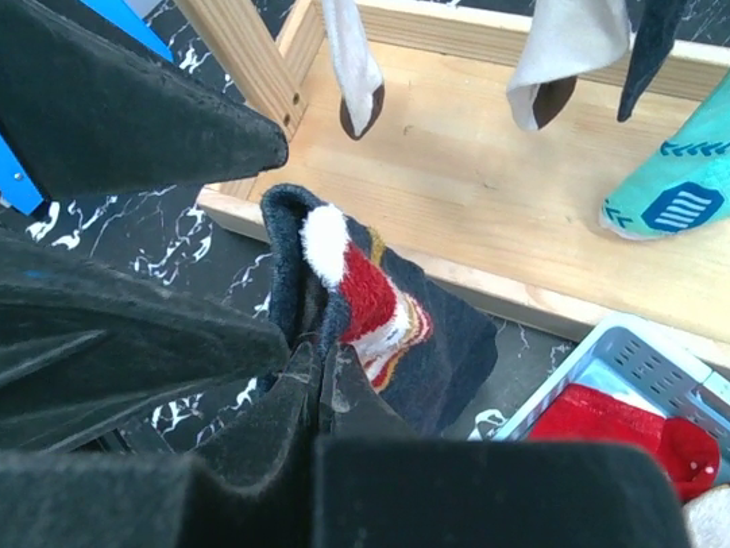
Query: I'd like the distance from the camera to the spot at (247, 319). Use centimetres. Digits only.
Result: 11.5
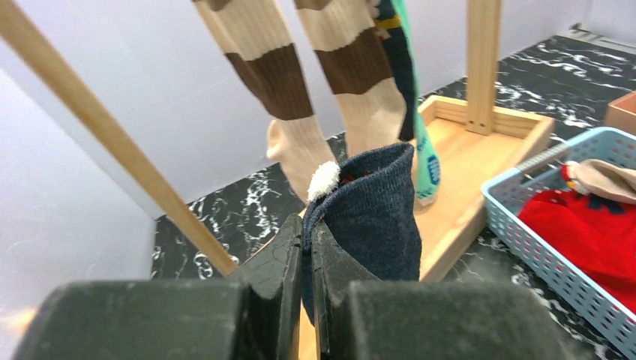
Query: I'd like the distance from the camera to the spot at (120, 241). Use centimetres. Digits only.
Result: 65.4
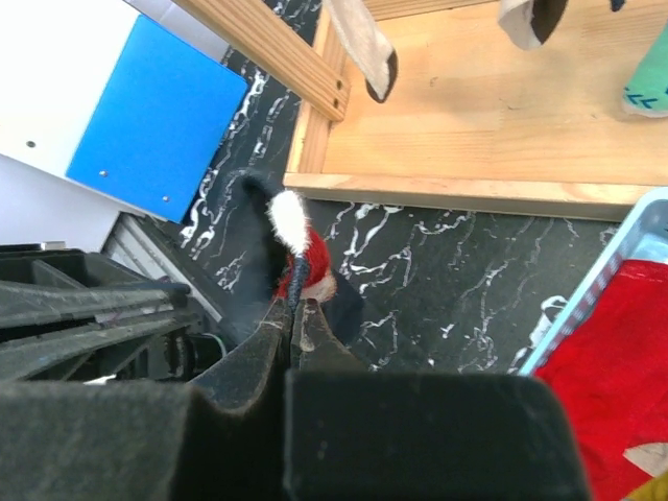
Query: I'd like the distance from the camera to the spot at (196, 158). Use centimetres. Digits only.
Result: 63.9
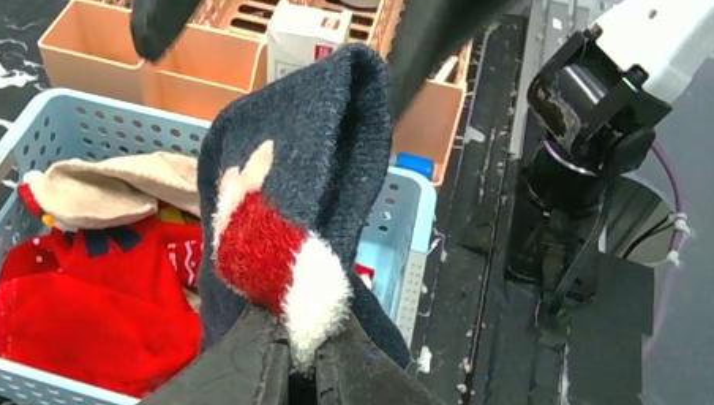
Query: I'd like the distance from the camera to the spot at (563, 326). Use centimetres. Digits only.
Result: 51.8
